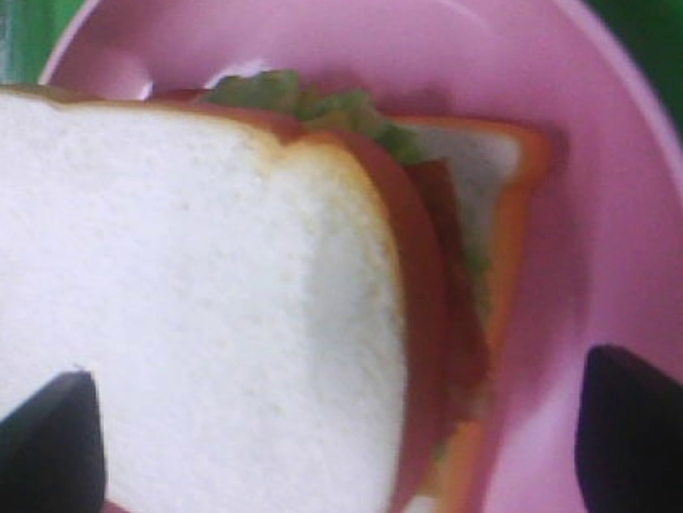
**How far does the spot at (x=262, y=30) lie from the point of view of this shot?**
In camera coordinates, the spot at (x=262, y=30) has a depth of 225mm.

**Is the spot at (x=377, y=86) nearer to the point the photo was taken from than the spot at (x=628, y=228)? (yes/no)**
no

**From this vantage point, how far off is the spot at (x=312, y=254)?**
The spot at (x=312, y=254) lies at roughly 161mm from the camera.

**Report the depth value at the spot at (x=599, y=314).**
The spot at (x=599, y=314) is at a depth of 185mm.

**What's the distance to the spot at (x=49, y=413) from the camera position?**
The depth of the spot at (x=49, y=413) is 101mm.

